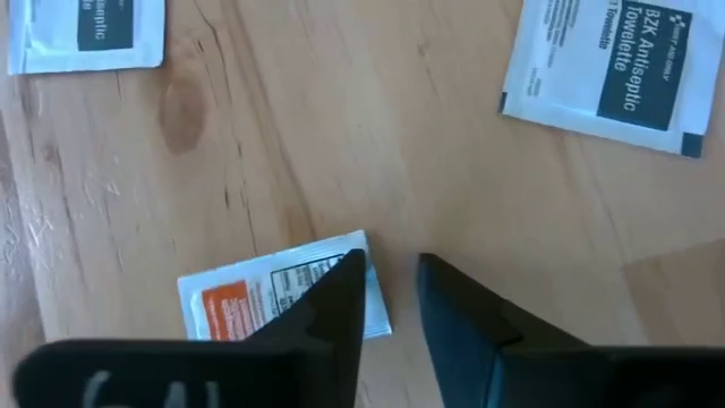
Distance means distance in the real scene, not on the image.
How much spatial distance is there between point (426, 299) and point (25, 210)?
0.465ft

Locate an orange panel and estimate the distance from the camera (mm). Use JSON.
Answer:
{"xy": [231, 309], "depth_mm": 117}

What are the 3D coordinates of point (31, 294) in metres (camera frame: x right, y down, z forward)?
(-0.116, 0.030, 0.126)

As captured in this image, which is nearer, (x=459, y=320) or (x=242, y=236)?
(x=459, y=320)

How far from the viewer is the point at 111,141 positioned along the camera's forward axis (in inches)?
5.00

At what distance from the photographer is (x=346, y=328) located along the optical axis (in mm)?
62

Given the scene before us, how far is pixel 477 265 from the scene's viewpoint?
109mm

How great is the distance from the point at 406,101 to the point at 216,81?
6.5 centimetres

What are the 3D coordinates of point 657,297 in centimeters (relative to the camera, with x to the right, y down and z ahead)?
(8.3, 2.6, 10.3)

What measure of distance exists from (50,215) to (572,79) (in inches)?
7.01

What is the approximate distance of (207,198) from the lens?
123 millimetres

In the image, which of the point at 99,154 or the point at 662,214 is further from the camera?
the point at 99,154

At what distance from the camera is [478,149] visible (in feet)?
0.368

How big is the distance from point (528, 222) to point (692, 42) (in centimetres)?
6.9

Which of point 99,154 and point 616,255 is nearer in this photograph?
point 616,255

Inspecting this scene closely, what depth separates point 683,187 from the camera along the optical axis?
0.339ft

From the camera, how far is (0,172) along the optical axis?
0.428 ft

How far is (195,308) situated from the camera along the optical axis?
0.118 m
